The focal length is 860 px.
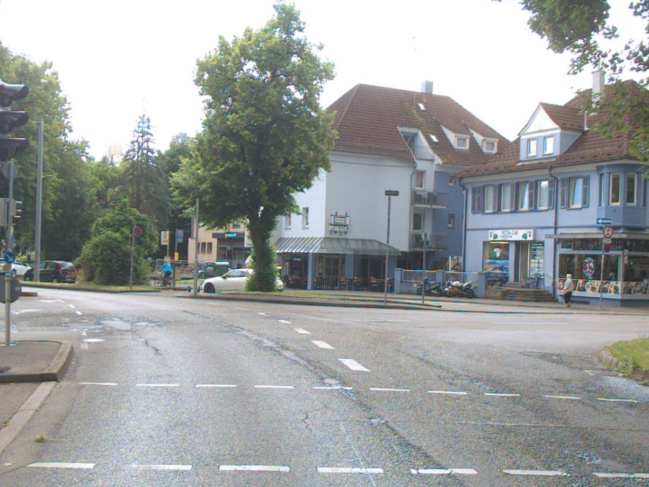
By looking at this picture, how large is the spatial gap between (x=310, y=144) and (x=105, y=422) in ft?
88.3

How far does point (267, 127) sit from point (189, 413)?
2918 cm

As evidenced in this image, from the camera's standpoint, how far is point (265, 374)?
11.3 metres

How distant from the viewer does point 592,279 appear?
45103 mm

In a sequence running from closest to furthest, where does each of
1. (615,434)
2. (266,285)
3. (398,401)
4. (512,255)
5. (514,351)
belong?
(615,434), (398,401), (514,351), (266,285), (512,255)

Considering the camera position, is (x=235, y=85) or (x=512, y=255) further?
(x=512, y=255)

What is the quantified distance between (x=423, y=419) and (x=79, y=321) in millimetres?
13590

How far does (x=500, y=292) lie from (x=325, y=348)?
112 ft

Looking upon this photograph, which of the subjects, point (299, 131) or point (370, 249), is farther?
point (370, 249)

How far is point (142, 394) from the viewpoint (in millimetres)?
9392

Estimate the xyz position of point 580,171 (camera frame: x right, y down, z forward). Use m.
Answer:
(13.84, -3.71, 46.37)

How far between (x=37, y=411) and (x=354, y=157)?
164 feet

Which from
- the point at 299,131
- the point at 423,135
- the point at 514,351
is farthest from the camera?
the point at 423,135

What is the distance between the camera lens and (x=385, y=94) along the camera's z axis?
6437 cm

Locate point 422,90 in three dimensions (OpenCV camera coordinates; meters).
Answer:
(7.68, -11.39, 67.30)

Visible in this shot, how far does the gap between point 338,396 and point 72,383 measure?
3209 millimetres

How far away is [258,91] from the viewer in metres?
34.3

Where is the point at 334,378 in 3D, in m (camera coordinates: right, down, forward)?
(0.13, 1.67, 11.13)

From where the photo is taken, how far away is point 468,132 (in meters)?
63.1

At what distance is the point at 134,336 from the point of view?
656 inches

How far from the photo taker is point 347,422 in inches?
320

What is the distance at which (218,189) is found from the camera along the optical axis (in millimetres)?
37498

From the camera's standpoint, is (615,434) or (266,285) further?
(266,285)
